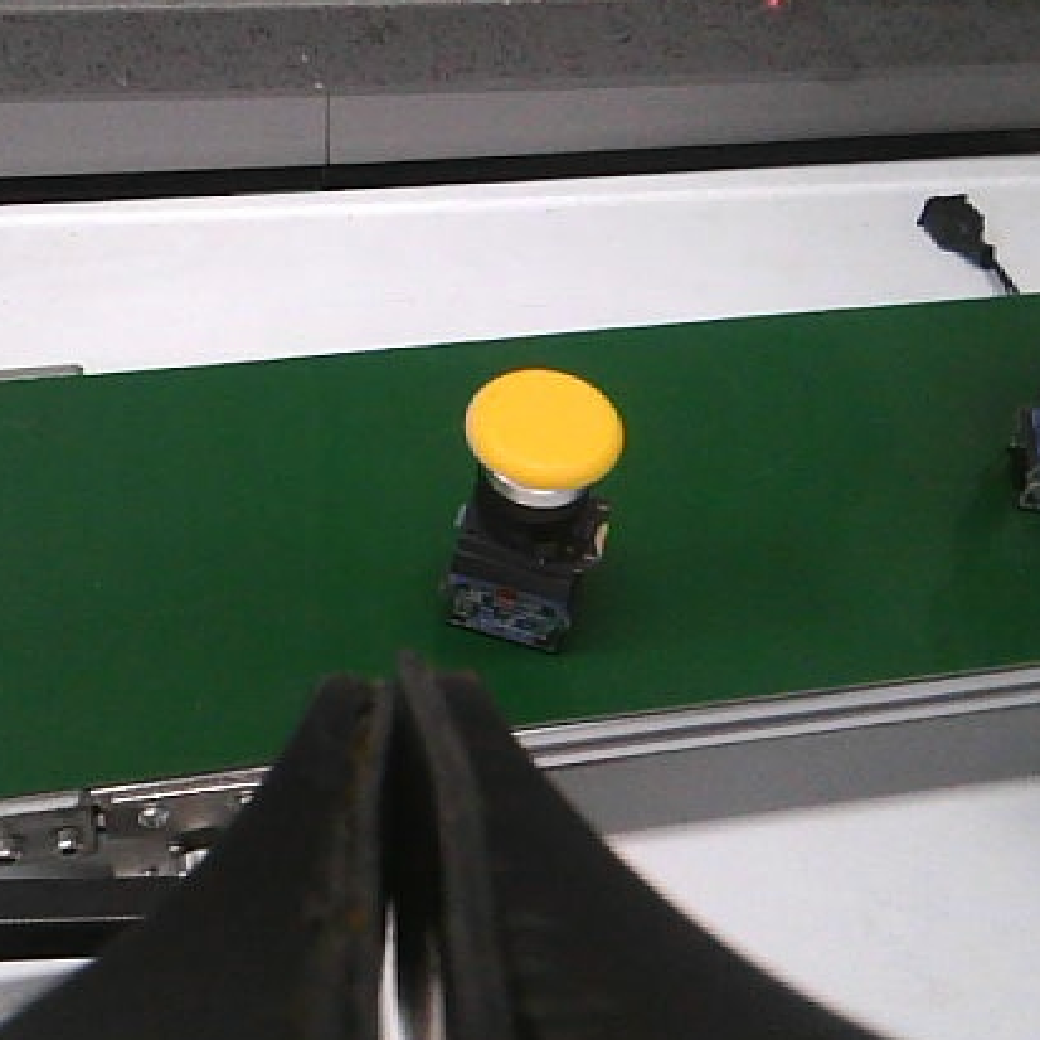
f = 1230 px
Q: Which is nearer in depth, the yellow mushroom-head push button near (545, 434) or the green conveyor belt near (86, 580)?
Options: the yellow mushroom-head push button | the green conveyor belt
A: the yellow mushroom-head push button
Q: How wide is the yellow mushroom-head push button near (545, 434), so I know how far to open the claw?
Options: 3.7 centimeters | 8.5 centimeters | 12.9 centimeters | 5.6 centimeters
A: 3.7 centimeters
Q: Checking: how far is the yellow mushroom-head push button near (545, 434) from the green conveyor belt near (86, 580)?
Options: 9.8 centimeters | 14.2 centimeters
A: 14.2 centimeters
